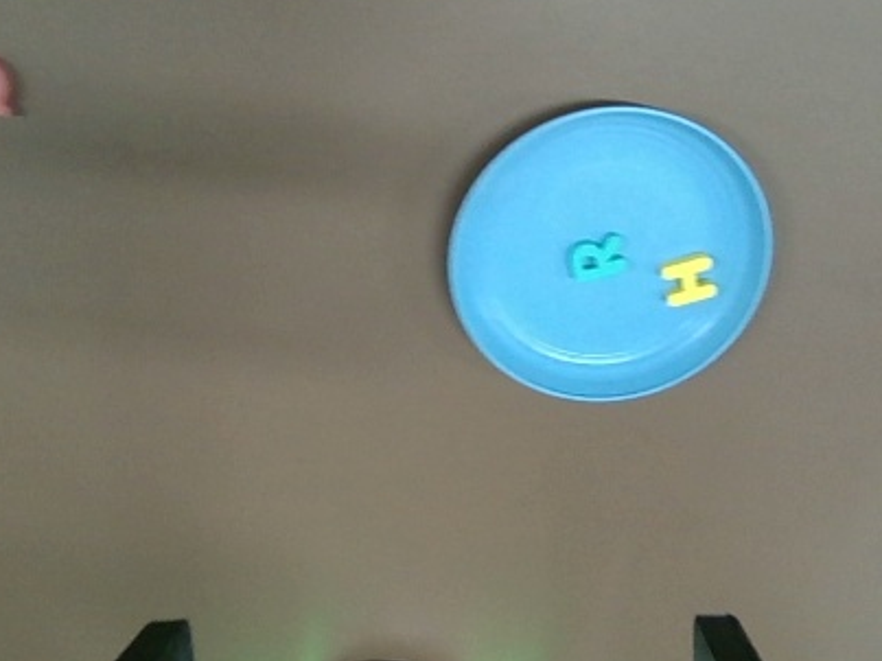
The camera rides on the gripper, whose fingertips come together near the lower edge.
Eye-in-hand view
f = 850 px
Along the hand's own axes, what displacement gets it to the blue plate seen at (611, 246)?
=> right by 8.3 cm, then up by 6.3 cm, then forward by 37.3 cm
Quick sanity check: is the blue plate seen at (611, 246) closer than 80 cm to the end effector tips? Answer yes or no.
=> yes
